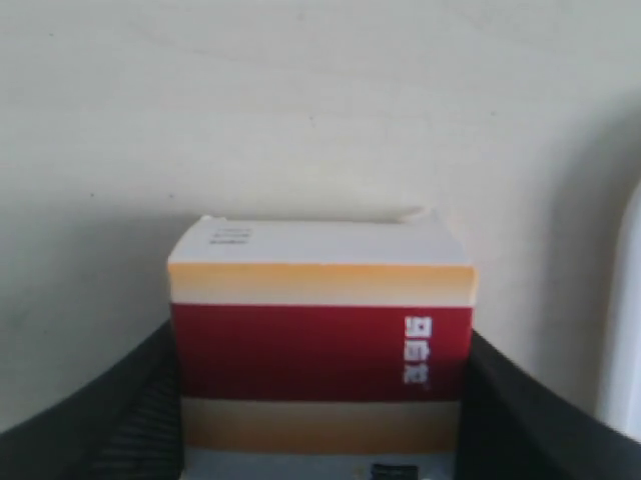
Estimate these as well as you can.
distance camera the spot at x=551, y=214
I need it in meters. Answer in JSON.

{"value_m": 0.119}

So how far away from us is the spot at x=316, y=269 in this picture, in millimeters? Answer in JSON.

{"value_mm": 87}

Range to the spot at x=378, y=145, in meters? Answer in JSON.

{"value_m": 0.116}

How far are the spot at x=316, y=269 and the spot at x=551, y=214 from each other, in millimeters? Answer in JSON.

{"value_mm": 66}

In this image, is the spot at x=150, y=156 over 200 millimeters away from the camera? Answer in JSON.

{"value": false}

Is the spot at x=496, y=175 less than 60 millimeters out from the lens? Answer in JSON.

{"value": false}

